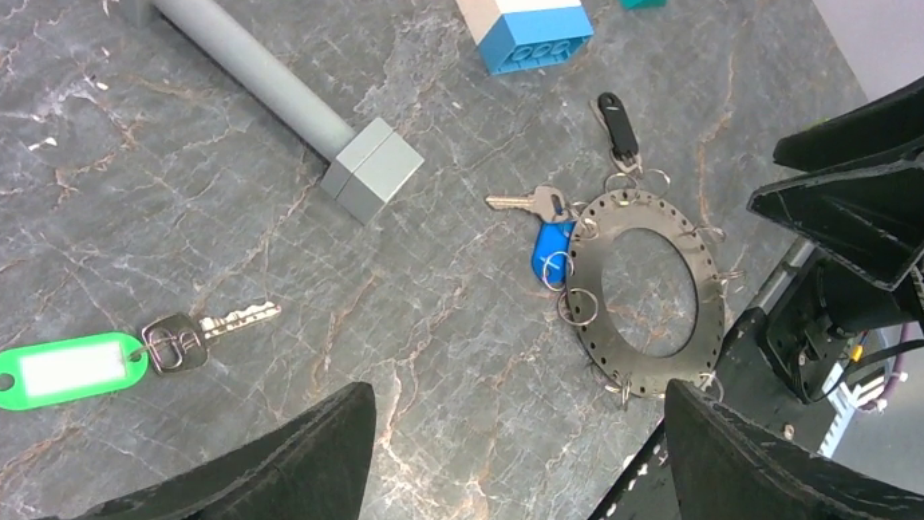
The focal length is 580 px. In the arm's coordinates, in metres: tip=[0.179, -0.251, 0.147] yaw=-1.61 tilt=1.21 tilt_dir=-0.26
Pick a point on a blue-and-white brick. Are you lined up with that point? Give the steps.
Blue-and-white brick: pixel (529, 31)
Where the gripper would land if it went straight down: (366, 433)
Error right in the image ≈ 0.066 m
Error up in the image ≈ 0.222 m
Image right, in the arm's axes = (cos(yaw), sin(yaw)) = (cos(-1.61), sin(-1.61)) = (-0.039, -0.999)
Image up, in the arm's axes = (-sin(yaw), cos(yaw)) = (0.999, -0.039)
Move = error right × image right + error up × image up = 0.066 × (-0.039, -0.999) + 0.222 × (0.999, -0.039) = (0.219, -0.075) m
Target = tip + move = (0.179, -0.251) + (0.219, -0.075) = (0.398, -0.326) m
Length of the move = √(0.219² + (-0.075)²) = 0.231 m
Lined up (within 0.02 m)? 0.231 ≥ 0.02, so no
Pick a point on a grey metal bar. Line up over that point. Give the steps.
Grey metal bar: pixel (209, 26)
Where the gripper would land if it went straight down: (366, 433)
Error right in the image ≈ -0.086 m
Error up in the image ≈ 0.163 m
Image right, in the arm's axes = (cos(yaw), sin(yaw)) = (cos(-1.61), sin(-1.61)) = (-0.039, -0.999)
Image up, in the arm's axes = (-sin(yaw), cos(yaw)) = (0.999, -0.039)
Move = error right × image right + error up × image up = -0.086 × (-0.039, -0.999) + 0.163 × (0.999, -0.039) = (0.166, 0.080) m
Target = tip + move = (0.179, -0.251) + (0.166, 0.080) = (0.345, -0.171) m
Length of the move = √(0.166² + 0.080²) = 0.184 m
Lined up to begin with (within 0.02 m)? 0.184 ≥ 0.02, so no
